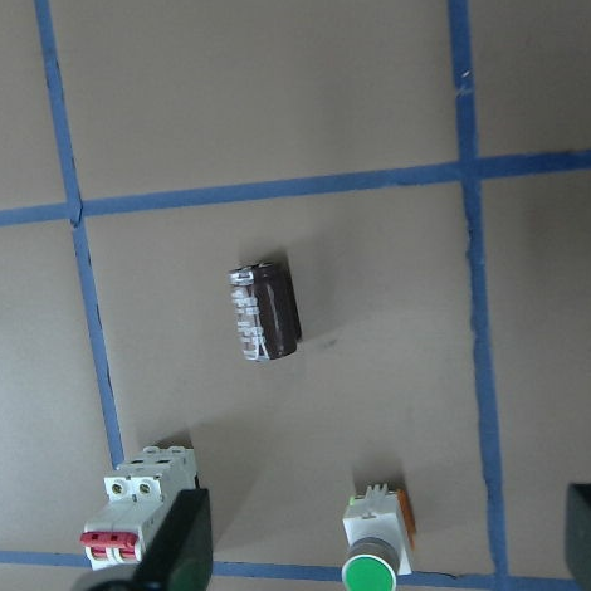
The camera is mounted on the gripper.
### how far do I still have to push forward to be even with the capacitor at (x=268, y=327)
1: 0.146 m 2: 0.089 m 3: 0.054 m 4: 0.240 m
1

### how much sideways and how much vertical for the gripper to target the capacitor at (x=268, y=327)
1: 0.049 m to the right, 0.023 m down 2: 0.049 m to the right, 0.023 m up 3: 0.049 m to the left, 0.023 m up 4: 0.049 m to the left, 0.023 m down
3

